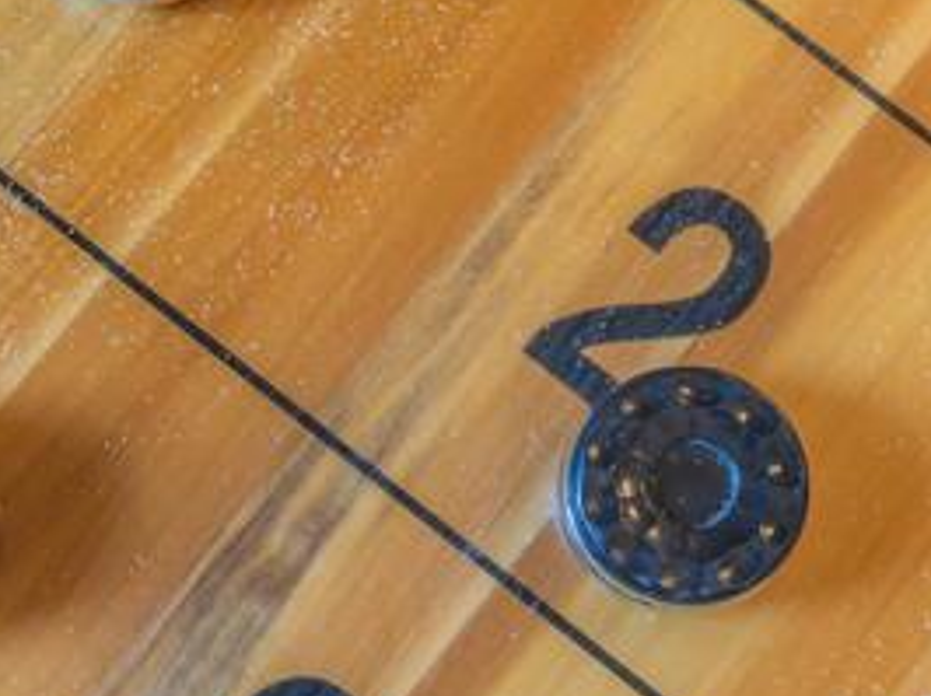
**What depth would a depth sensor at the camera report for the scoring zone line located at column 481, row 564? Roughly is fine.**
Close to 628 millimetres.

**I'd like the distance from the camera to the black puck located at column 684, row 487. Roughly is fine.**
Its depth is about 613 millimetres.

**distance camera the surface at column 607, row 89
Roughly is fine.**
640 millimetres.

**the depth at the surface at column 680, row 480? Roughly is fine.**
Roughly 612 millimetres from the viewpoint.

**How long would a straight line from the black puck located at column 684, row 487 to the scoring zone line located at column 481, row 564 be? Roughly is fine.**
About 54 millimetres, straight-line.

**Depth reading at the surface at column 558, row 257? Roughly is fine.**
636 millimetres, roughly.

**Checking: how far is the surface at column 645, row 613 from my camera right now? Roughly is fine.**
Approximately 629 millimetres.

